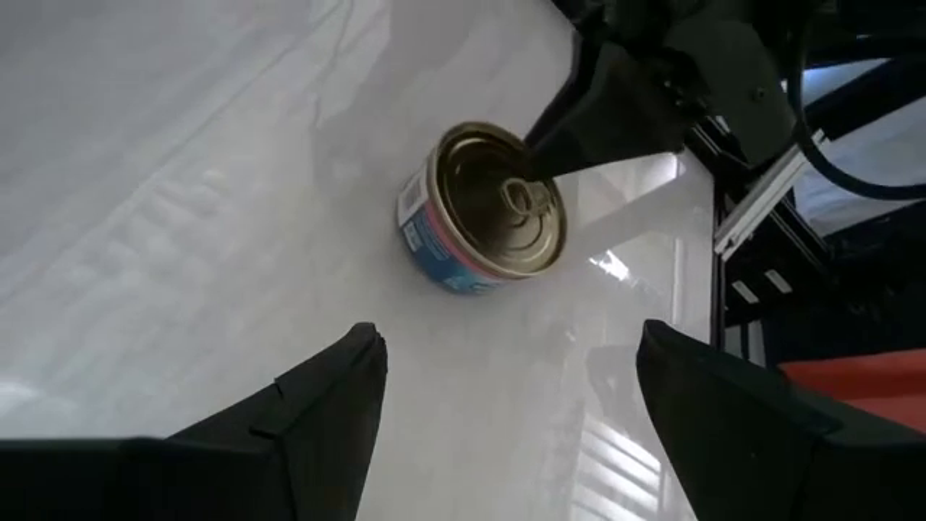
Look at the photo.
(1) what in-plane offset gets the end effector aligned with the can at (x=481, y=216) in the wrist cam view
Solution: left 0.4 cm / up 0.2 cm
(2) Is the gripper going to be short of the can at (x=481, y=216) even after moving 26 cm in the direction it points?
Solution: no
